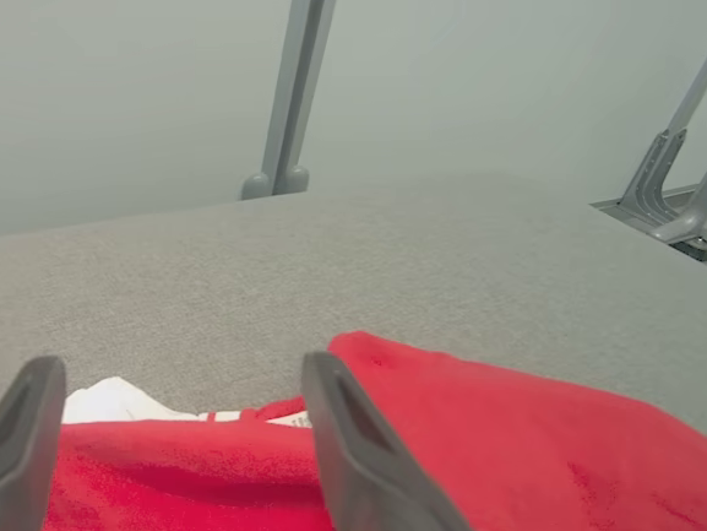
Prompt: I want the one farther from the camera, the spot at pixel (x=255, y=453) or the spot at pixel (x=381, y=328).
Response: spot at pixel (x=381, y=328)

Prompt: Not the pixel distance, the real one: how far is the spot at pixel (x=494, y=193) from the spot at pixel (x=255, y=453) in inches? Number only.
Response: 18.5

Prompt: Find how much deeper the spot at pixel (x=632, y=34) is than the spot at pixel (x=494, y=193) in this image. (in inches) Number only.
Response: 23.4

